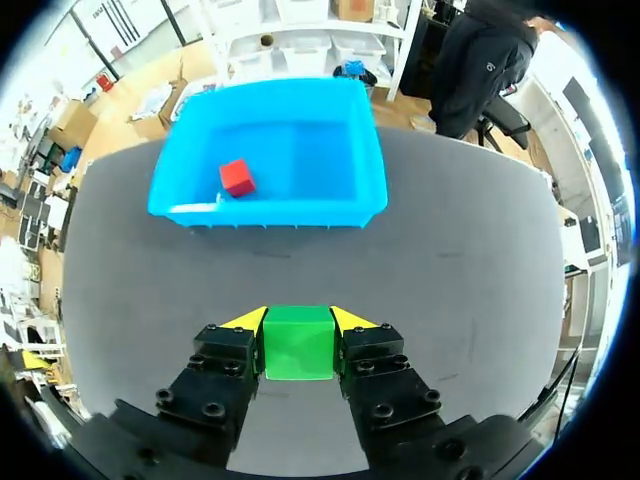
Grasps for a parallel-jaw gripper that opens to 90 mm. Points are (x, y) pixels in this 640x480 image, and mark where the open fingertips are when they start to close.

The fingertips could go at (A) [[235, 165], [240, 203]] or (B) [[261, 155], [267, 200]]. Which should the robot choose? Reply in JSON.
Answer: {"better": "A", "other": "misses"}

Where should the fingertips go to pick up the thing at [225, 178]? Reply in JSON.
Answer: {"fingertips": [[220, 190], [261, 174]]}

